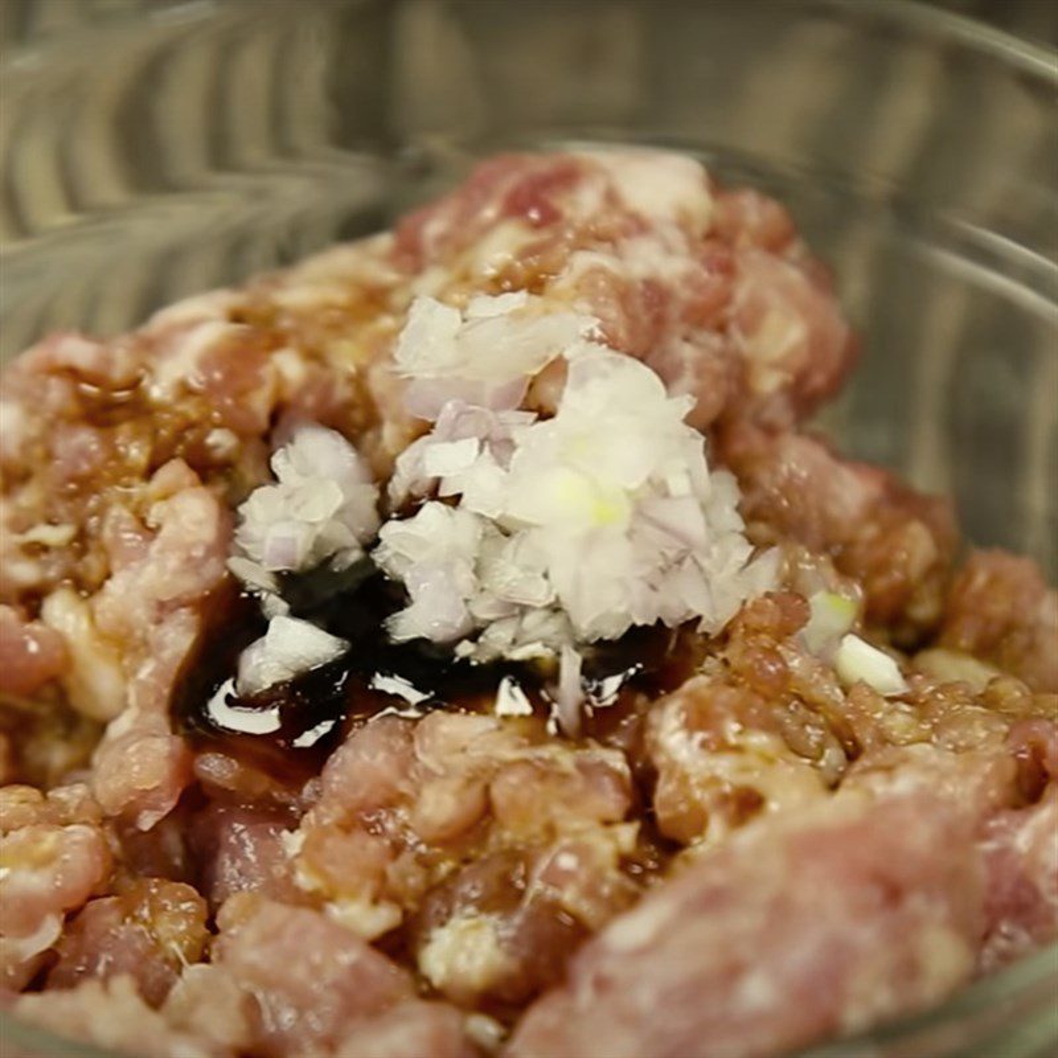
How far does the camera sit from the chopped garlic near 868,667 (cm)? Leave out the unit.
25.3

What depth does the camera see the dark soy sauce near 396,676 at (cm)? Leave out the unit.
24.8

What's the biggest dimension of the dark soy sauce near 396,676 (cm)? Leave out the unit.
5.1

